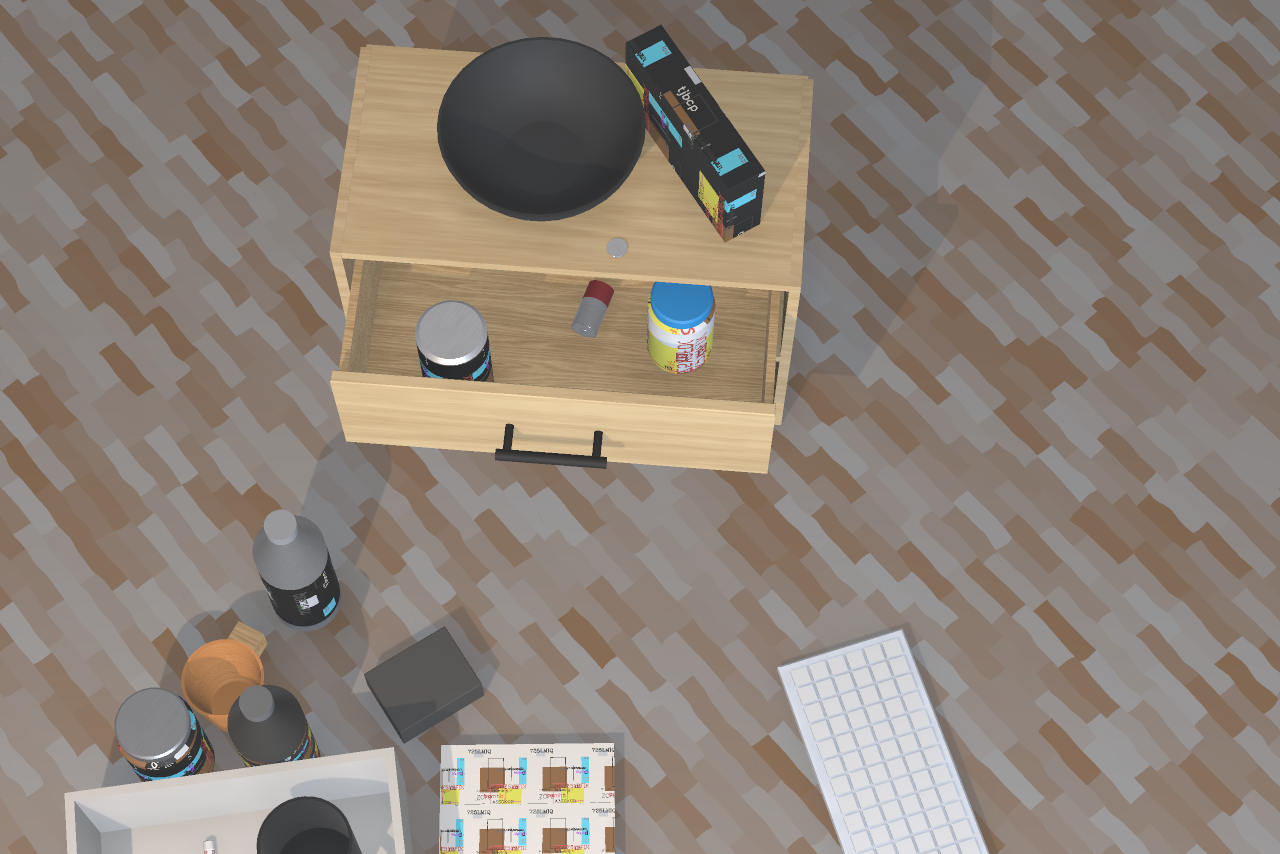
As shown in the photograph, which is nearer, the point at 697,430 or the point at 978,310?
the point at 697,430

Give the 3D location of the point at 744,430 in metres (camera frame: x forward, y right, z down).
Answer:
(2.142, 0.095, 0.003)

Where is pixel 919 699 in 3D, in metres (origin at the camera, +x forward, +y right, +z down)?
(2.290, 0.271, 0.264)

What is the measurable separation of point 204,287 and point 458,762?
59.3 centimetres

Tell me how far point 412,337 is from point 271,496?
0.801 feet

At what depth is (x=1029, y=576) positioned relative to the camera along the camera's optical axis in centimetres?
236.0

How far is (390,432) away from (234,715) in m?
0.298

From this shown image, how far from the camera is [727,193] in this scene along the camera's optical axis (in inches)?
81.95

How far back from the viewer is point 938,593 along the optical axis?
2353 mm

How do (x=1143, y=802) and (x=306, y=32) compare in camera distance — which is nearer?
(x=1143, y=802)

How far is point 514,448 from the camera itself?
2223 mm

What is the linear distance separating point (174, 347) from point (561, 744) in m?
0.595

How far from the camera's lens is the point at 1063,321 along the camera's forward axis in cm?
247.6

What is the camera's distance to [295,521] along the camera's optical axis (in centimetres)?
216.5

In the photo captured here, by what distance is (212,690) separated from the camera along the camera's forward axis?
2295mm

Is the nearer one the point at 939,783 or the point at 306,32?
the point at 939,783

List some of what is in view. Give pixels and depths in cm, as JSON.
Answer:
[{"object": "battery", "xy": [592, 308], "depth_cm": 226.9}]

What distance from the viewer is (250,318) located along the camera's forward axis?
2473 millimetres
